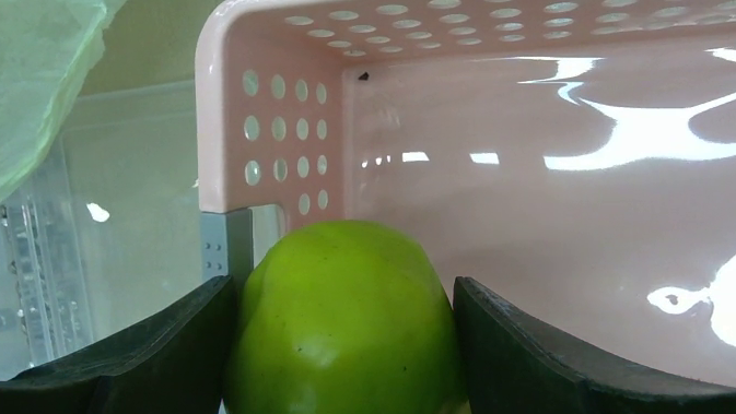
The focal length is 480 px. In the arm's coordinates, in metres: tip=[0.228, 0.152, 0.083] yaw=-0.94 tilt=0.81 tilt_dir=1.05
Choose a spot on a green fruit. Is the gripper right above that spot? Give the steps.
Green fruit: pixel (346, 345)
Going straight down, the gripper lands at: (347, 293)
Error right in the picture ≈ 0.015 m
Error up in the picture ≈ -0.002 m
Picture right, in the arm's axes = (cos(yaw), sin(yaw)) = (cos(-0.94), sin(-0.94)) = (0.590, -0.808)
Picture up, in the arm's axes = (-sin(yaw), cos(yaw)) = (0.808, 0.590)
Move = error right × picture right + error up × picture up = 0.015 × (0.590, -0.808) + (-0.002) × (0.808, 0.590) = (0.007, -0.013) m
Goal = tip + move = (0.228, 0.152) + (0.007, -0.013) = (0.235, 0.139) m
Length of the move = √(0.007² + (-0.013)²) = 0.015 m
Lined up (within 0.02 m)? 0.015 < 0.02, so yes
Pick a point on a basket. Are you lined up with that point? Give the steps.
Basket: pixel (253, 83)
Going straight down, the gripper lands at: (347, 293)
Error right in the picture ≈ -0.033 m
Error up in the picture ≈ 0.066 m
Picture right, in the arm's axes = (cos(yaw), sin(yaw)) = (cos(-0.94), sin(-0.94)) = (0.590, -0.808)
Picture up, in the arm's axes = (-sin(yaw), cos(yaw)) = (0.808, 0.590)
Move = error right × picture right + error up × picture up = -0.033 × (0.590, -0.808) + 0.066 × (0.808, 0.590) = (0.034, 0.066) m
Goal = tip + move = (0.228, 0.152) + (0.034, 0.066) = (0.262, 0.218) m
Length of the move = √(0.034² + 0.066²) = 0.074 m
Lined up (within 0.02 m)? 0.074 ≥ 0.02, so no
